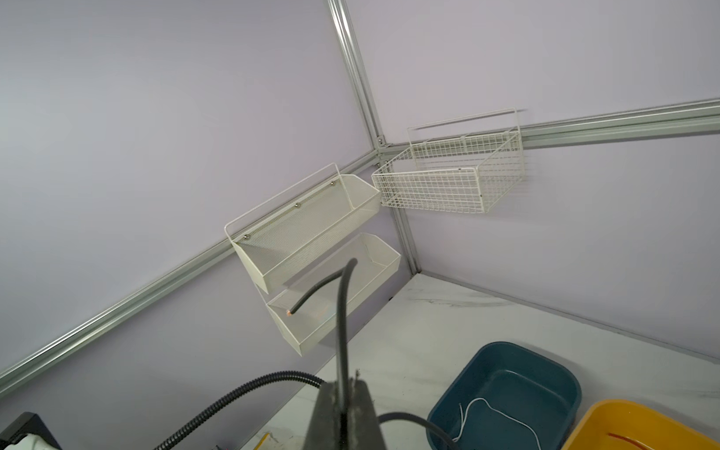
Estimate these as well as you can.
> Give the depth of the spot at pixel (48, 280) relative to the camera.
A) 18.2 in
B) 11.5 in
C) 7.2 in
A
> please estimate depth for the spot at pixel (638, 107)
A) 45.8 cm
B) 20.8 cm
A
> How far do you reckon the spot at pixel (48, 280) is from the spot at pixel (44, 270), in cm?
1.7 cm
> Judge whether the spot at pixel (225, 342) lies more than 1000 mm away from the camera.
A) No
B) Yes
A
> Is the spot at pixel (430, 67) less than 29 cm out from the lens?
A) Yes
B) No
B
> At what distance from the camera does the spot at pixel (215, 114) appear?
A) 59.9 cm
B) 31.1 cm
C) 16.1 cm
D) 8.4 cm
A
